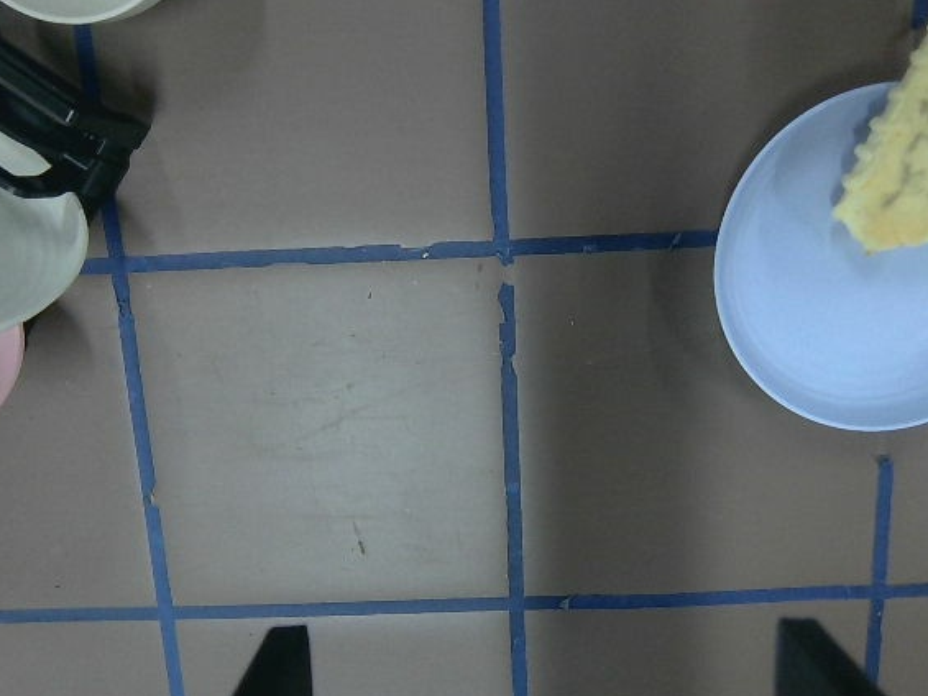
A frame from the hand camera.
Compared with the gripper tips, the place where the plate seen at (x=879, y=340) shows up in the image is higher.
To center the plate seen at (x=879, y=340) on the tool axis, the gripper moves 23.4 centimetres right and 4.1 centimetres up.
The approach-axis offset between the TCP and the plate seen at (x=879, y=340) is 31.1 centimetres.
